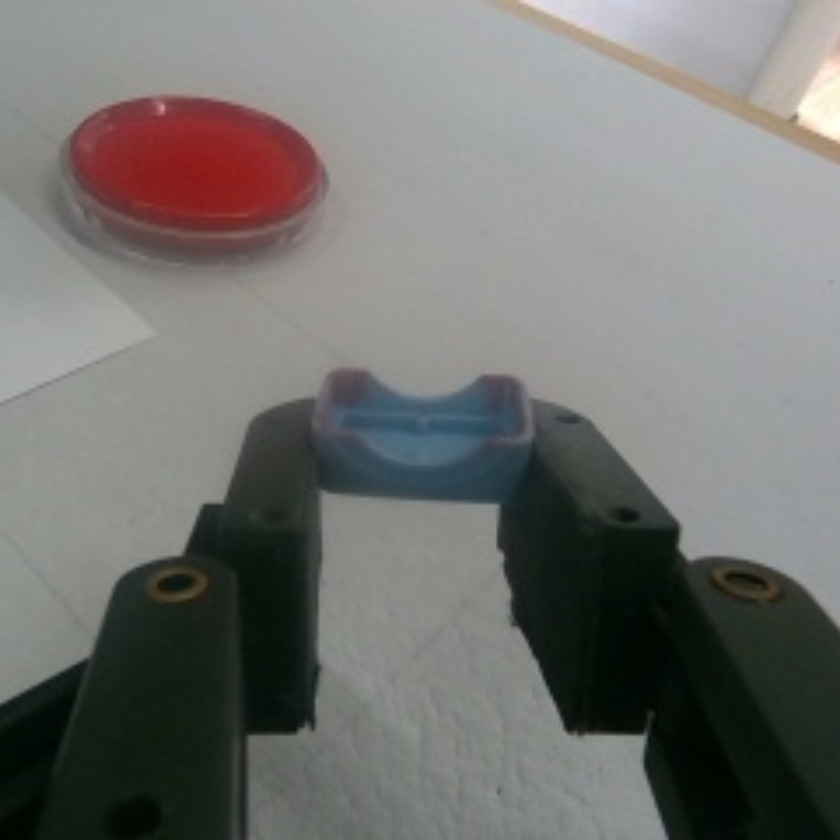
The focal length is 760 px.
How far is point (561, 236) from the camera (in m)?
0.263
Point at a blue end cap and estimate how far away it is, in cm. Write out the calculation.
Position in the image: (404, 446)
Endpoints: (312, 430), (529, 440)
Apparent size = sqrt((529 - 312)^2 + (440 - 430)^2) = 217 px
Physical size: about 2.3 cm
Depth = focal length * physical size / apparent size = 760 * 2.3 / 217 = 8.1 cm
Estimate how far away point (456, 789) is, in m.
0.128
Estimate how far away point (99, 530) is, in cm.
15.1
